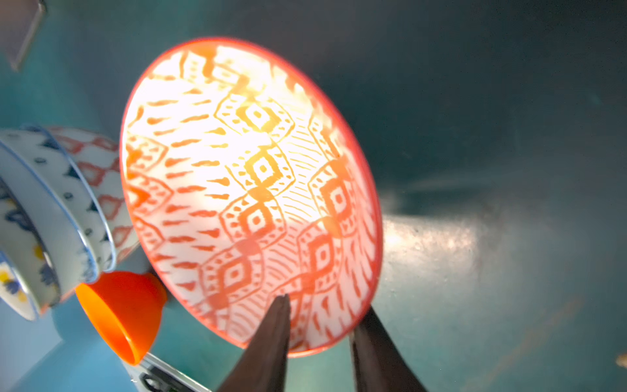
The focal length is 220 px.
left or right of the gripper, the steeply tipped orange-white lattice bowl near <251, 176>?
Left

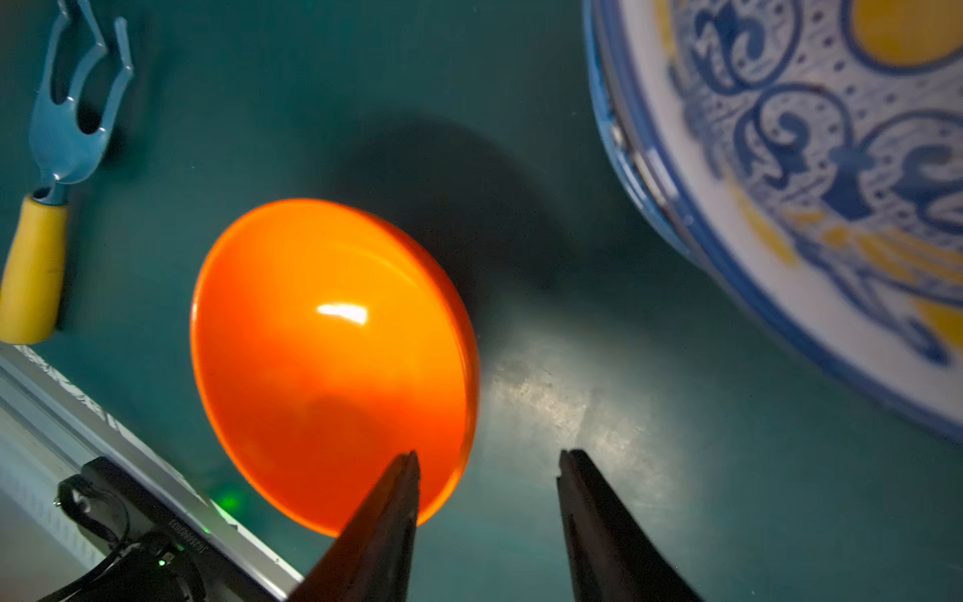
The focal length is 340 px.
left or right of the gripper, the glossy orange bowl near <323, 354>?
Left

